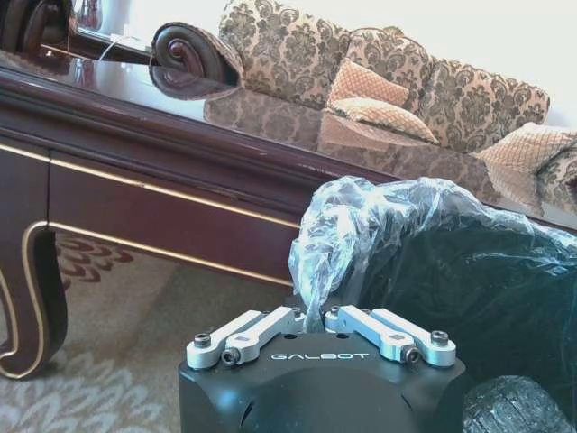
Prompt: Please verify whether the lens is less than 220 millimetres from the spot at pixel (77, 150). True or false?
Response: False

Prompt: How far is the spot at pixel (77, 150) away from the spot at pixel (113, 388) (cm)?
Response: Around 42.7 centimetres.

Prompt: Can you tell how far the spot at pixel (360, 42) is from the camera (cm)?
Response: Maybe 196.3 centimetres.

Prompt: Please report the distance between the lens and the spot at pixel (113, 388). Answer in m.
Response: Estimated at 0.621 metres.

